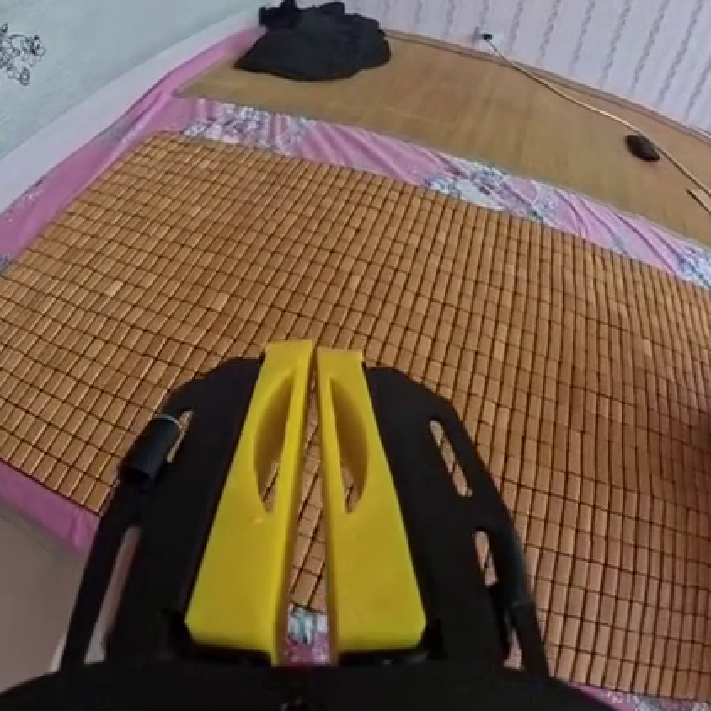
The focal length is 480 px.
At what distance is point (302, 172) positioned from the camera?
125.6 cm

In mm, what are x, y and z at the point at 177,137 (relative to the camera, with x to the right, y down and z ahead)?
(-546, -681, 1322)

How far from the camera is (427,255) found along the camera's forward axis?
3.624 ft

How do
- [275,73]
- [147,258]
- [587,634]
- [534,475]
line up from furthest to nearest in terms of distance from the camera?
[275,73], [147,258], [534,475], [587,634]

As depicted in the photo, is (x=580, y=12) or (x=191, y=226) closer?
(x=191, y=226)

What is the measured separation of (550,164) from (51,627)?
83.33 inches

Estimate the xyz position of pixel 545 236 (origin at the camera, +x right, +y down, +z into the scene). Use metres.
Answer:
(0.513, -0.314, 1.205)

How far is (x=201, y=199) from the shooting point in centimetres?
114.9

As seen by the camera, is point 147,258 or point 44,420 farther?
point 147,258

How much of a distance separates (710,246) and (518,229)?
0.77 m

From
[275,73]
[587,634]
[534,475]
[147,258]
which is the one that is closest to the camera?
[587,634]

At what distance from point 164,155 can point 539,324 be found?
3.696 ft

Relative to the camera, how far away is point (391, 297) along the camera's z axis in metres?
1.01

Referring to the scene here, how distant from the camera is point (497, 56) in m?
2.01

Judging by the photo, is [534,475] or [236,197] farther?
[236,197]

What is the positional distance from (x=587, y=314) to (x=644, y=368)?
0.18 metres

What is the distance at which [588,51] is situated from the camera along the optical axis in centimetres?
188.3

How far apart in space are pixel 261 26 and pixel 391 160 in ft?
4.13

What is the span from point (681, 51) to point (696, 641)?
7.861 ft

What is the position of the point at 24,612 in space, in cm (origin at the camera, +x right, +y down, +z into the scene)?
(-95.6, 77.0, 106.6)

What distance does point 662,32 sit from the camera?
1663 mm

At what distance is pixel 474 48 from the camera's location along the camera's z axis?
2041mm

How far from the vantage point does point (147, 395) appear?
81.5cm
